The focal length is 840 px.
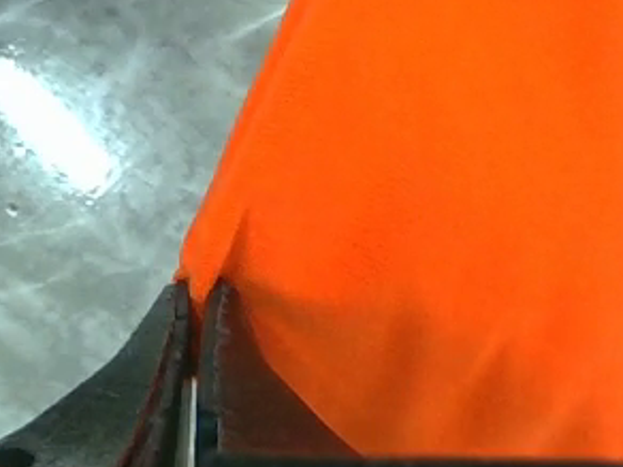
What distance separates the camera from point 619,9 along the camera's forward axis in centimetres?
18.2

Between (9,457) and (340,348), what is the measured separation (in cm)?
10.9

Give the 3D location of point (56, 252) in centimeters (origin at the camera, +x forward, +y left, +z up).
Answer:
(21.2, 6.6, -0.5)

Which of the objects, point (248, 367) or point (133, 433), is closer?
point (133, 433)

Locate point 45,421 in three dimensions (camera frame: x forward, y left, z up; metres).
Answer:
(0.087, 0.028, -0.020)

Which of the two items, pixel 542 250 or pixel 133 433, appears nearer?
pixel 133 433

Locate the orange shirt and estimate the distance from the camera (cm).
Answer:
(598,124), 18.6 cm

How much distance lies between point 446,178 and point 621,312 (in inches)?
1.96

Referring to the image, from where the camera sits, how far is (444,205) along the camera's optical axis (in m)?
0.18

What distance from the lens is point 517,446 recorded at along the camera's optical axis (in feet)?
0.65

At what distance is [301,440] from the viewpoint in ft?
0.27

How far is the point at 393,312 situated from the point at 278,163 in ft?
0.14

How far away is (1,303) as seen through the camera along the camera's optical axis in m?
0.21

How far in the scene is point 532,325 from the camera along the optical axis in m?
0.19

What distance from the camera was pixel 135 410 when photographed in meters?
0.09

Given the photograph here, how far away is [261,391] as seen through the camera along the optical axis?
9.7 cm

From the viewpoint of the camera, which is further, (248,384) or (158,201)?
(158,201)

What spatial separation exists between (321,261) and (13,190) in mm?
87
